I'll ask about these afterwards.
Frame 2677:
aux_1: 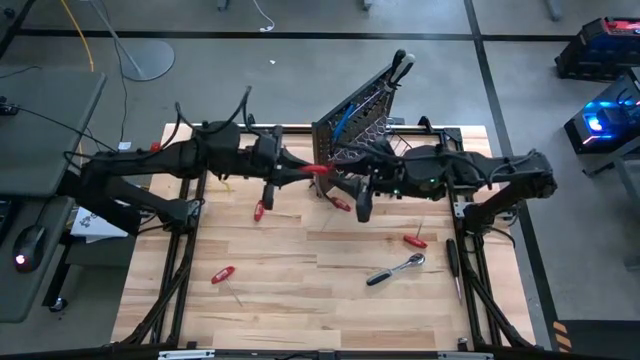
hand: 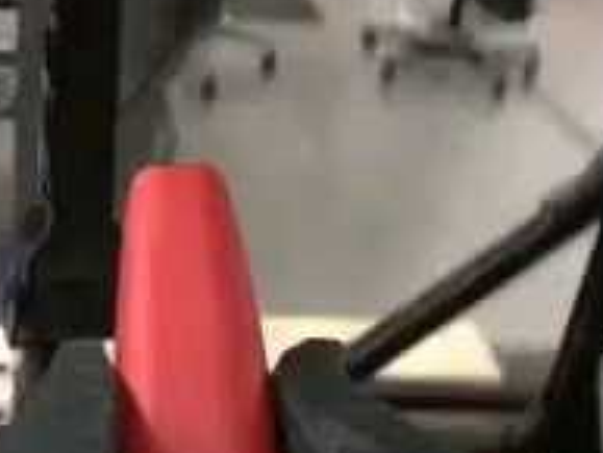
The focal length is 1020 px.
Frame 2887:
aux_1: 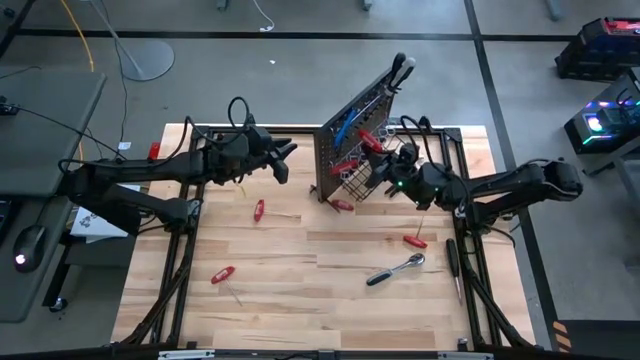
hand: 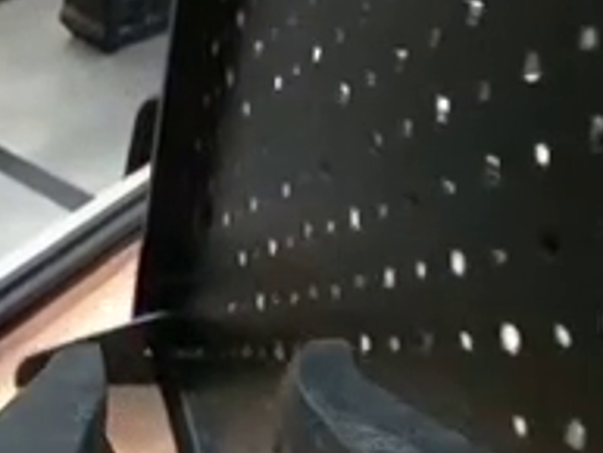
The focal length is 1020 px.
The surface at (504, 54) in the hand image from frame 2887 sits 0.7 feet from the camera.
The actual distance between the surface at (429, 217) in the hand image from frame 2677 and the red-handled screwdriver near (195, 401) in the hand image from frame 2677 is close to 9.5 feet.
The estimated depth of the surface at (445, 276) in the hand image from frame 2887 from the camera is 0.8 feet.
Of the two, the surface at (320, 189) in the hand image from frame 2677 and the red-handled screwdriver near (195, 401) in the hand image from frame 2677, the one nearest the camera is the red-handled screwdriver near (195, 401) in the hand image from frame 2677.
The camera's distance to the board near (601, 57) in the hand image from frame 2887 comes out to 0.6 feet.
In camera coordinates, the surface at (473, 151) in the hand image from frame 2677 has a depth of 11.2 feet.
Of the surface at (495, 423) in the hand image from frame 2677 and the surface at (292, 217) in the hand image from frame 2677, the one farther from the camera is the surface at (292, 217) in the hand image from frame 2677.
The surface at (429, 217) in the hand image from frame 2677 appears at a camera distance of 9.7 feet.
